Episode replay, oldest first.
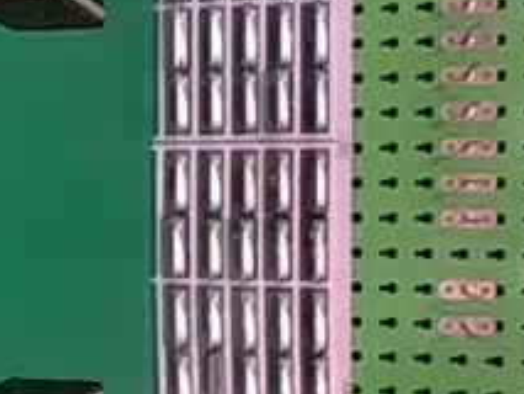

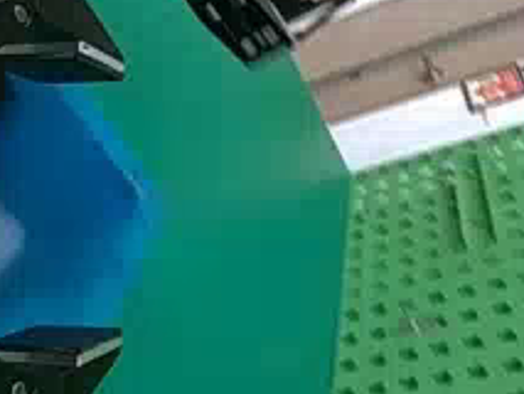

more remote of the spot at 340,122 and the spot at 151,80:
the spot at 340,122
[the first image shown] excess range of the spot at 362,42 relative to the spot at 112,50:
16 centimetres
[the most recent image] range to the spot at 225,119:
84 centimetres
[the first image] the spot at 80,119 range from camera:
56 centimetres
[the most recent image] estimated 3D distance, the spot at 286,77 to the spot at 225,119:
34 centimetres
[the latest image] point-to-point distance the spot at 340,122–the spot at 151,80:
109 centimetres
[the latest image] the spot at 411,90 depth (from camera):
167 centimetres
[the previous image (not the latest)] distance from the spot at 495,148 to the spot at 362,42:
24 centimetres
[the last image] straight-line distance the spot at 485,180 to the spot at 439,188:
10 centimetres
